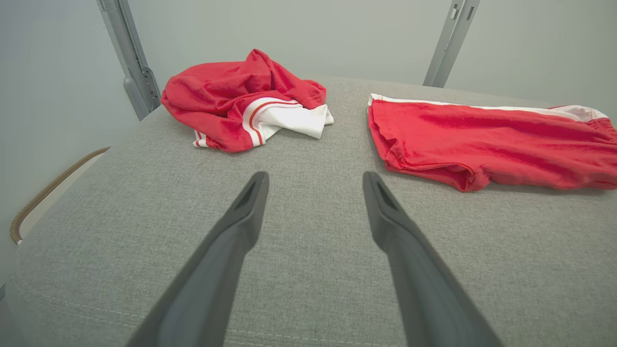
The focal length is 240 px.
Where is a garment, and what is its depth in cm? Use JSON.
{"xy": [238, 100], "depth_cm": 29.6}
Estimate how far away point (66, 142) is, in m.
0.529
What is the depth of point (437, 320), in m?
0.052
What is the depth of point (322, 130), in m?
0.296
